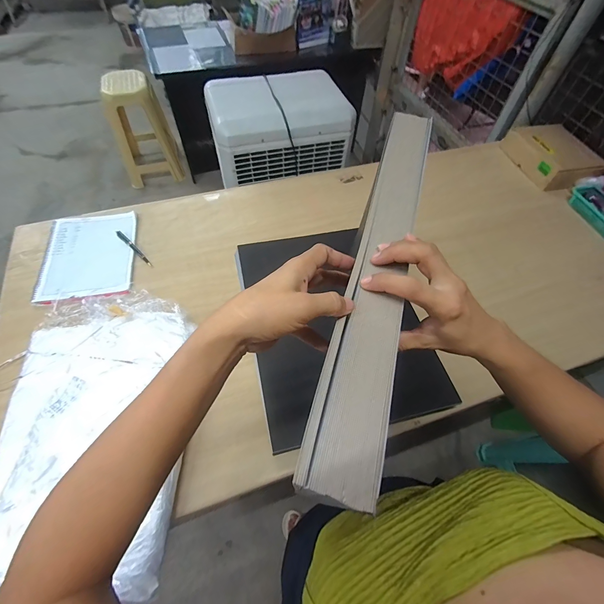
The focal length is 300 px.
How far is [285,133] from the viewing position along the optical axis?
104.1 cm

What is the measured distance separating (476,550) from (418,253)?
0.220m

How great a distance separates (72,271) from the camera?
797mm

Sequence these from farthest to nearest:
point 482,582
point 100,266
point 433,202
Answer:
point 433,202 > point 100,266 > point 482,582

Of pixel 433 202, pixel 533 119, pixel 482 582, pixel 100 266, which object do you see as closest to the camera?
pixel 482 582

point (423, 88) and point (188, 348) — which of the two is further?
point (423, 88)

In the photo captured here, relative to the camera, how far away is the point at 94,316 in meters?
0.662

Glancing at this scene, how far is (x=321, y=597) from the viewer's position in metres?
0.217

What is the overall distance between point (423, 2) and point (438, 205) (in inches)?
62.05

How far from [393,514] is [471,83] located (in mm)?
1926

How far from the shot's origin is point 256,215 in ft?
3.114

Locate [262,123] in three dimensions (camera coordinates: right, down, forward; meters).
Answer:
(-0.133, -0.605, 1.019)

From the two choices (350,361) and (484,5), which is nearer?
(350,361)

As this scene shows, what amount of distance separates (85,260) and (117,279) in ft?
0.427

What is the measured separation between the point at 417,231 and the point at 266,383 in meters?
0.731

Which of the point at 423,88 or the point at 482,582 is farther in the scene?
the point at 423,88

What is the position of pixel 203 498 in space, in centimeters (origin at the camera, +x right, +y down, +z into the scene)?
(-17.9, 35.7, 55.6)

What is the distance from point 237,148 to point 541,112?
127.0 cm

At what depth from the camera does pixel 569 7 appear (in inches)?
39.99

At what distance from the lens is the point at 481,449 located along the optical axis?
4.829ft

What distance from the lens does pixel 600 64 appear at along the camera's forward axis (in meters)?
1.034

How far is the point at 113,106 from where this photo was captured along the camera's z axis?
2.133m

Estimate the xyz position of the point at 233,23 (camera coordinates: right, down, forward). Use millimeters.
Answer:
(-446, -1817, 1961)
